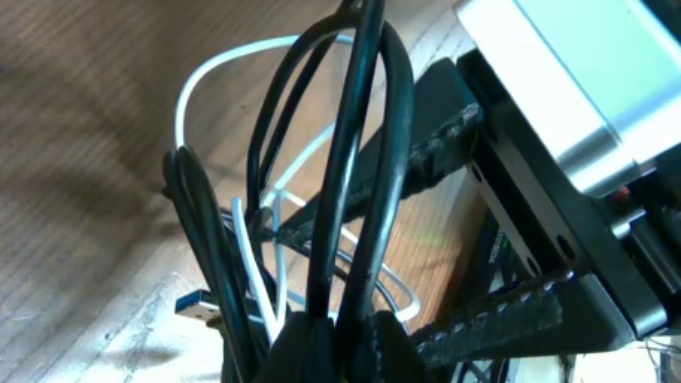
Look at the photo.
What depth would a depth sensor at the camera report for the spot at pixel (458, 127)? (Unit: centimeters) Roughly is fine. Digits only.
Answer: 14
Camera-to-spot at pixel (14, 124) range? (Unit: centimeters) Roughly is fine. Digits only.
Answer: 19
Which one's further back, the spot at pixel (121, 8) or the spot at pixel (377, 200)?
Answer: spot at pixel (121, 8)
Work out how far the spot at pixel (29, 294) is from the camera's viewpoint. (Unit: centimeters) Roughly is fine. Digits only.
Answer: 19
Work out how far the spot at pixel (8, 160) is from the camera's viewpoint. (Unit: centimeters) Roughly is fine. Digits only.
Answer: 19
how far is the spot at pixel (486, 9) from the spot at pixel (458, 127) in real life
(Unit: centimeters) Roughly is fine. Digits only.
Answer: 6
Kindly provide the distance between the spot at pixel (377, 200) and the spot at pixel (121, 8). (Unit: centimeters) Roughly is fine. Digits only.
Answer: 19
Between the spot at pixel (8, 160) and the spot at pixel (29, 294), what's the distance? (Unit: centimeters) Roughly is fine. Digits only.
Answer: 5
